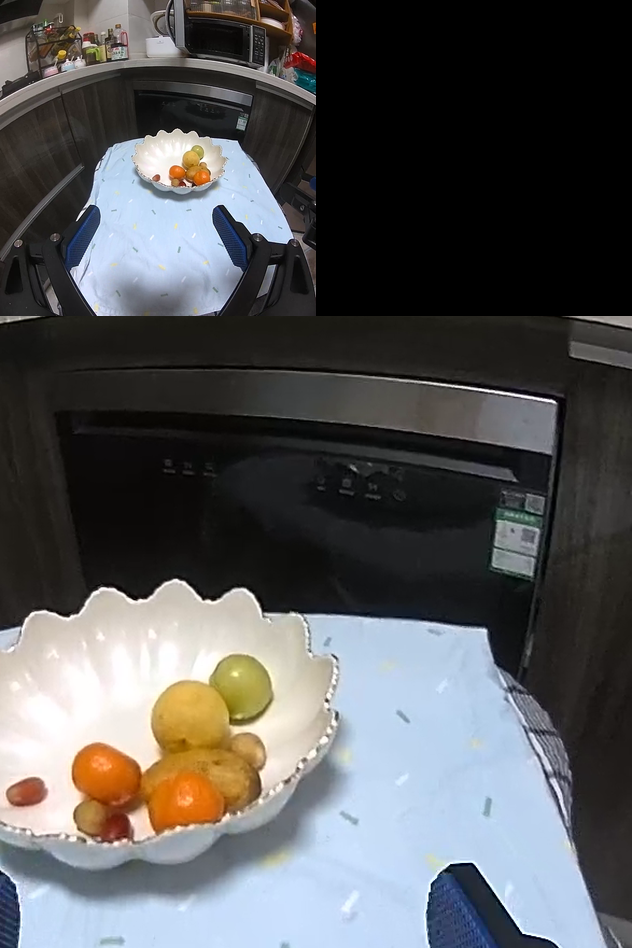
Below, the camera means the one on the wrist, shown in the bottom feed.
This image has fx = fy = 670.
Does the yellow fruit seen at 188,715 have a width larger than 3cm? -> yes
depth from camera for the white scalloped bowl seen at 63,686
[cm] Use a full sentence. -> The image puts the white scalloped bowl seen at 63,686 at a depth of 53.0cm.
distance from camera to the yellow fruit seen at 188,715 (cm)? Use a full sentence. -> Along the camera's viewing axis, the yellow fruit seen at 188,715 is 44.2cm out.
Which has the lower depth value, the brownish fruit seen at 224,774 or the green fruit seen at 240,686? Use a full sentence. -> When the brownish fruit seen at 224,774 and the green fruit seen at 240,686 are compared by distance to the camera, the closer is the brownish fruit.
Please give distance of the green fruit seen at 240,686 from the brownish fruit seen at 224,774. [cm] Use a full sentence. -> Going straight from the green fruit seen at 240,686 to the brownish fruit seen at 224,774 covers 8.8cm.
